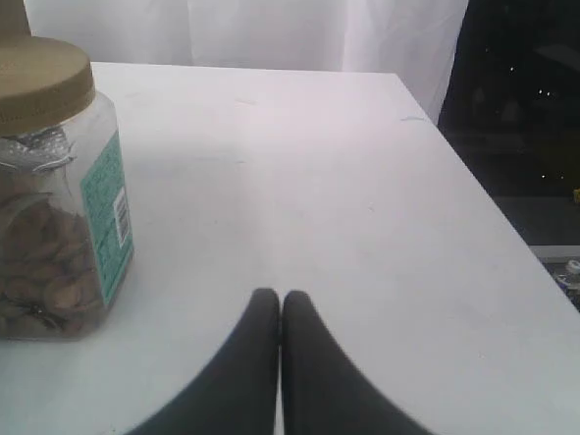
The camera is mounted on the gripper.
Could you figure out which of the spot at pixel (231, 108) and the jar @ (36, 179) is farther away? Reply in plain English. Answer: The spot at pixel (231, 108) is the more distant one.
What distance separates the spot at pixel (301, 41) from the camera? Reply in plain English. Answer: Roughly 78.0 centimetres from the viewpoint.
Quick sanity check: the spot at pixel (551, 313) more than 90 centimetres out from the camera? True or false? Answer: False
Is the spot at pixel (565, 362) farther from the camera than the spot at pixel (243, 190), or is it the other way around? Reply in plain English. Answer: My answer is the spot at pixel (243, 190).
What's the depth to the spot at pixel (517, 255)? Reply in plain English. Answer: Maybe 39.8 centimetres.
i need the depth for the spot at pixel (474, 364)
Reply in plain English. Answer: About 31.1 centimetres from the camera.
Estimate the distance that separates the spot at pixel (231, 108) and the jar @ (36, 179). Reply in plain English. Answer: It's about 37.8 centimetres.
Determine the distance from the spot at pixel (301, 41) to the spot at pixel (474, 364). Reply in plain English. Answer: ~61.0 centimetres
